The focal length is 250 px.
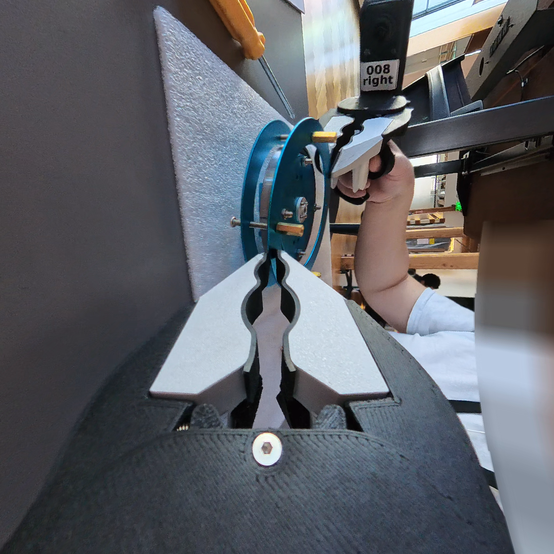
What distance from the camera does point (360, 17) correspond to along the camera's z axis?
0.236 m

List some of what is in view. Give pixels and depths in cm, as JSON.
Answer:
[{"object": "white foam sheet", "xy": [209, 135], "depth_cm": 14.5}, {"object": "dark table", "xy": [59, 173], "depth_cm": 8.3}, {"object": "brass posts", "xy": [323, 137], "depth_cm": 16.9}]

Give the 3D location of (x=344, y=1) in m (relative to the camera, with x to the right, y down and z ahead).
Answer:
(0.969, -3.958, 3.581)

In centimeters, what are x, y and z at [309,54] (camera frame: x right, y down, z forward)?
(29.8, -209.0, 233.7)

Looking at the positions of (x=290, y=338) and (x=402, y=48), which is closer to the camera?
(x=290, y=338)

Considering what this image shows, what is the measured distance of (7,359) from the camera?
7.2 cm

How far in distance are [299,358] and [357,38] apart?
616.2 cm

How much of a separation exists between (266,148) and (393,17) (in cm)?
20.2

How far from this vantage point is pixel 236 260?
0.169 metres

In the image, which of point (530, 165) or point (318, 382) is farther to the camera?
point (530, 165)

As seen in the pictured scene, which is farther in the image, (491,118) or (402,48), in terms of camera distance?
(491,118)

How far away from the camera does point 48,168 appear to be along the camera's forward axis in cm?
8.0

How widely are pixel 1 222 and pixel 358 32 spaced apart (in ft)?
21.014

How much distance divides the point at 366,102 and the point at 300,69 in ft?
0.273

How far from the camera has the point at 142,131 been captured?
11.0 centimetres

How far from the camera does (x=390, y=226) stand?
1.329ft

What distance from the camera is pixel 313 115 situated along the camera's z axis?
2.492 meters

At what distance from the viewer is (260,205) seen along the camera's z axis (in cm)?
15.2
